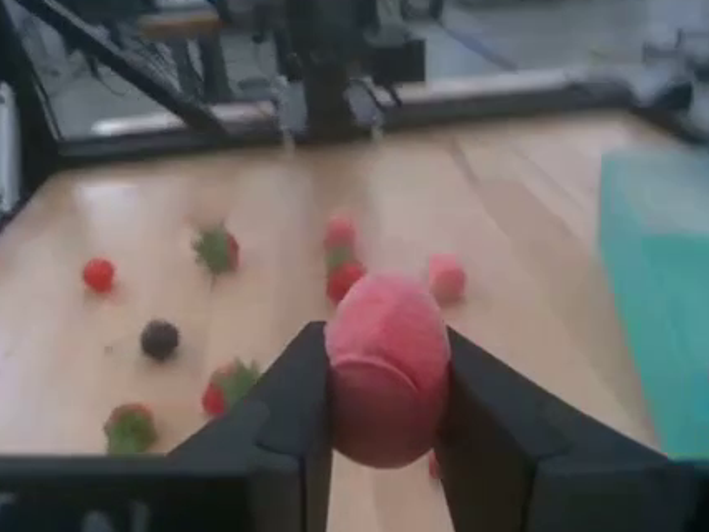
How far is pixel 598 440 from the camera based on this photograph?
0.212 feet

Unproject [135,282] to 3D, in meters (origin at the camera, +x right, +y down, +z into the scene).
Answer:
(-0.179, 0.013, 0.426)

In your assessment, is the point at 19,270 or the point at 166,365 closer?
the point at 166,365

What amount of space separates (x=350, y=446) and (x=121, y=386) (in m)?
0.283

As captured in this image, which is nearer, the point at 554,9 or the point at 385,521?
the point at 385,521

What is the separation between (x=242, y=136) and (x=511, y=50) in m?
3.563

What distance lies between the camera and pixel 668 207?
0.445 metres

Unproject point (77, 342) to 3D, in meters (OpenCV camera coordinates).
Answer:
(-0.196, 0.054, 0.365)

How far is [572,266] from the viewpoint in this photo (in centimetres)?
41.0

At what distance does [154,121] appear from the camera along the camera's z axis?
0.712m

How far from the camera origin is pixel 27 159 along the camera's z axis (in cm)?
61.3

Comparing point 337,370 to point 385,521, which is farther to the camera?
point 385,521

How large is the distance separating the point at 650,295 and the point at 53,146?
2.131 feet

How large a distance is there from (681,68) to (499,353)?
3.924 meters

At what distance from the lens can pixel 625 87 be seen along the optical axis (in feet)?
2.315

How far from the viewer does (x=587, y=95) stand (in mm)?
699

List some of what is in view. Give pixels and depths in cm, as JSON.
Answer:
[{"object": "pink-red rounded berry", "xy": [385, 382], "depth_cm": 8.3}]

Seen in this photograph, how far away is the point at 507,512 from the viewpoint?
0.065 metres
